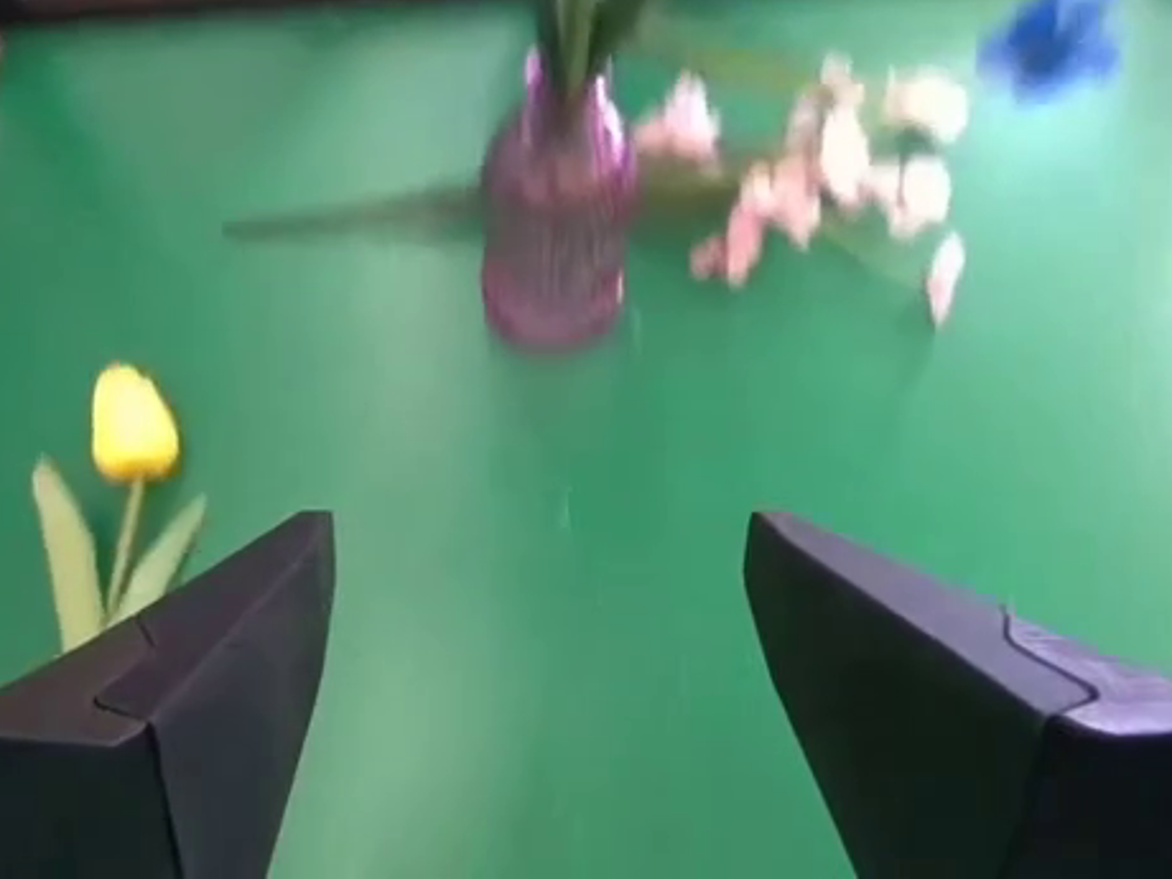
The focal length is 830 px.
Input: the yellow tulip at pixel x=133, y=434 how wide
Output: 3 centimetres
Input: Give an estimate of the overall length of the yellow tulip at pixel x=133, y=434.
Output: 4 centimetres
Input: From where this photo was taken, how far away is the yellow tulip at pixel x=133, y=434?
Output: 33 centimetres
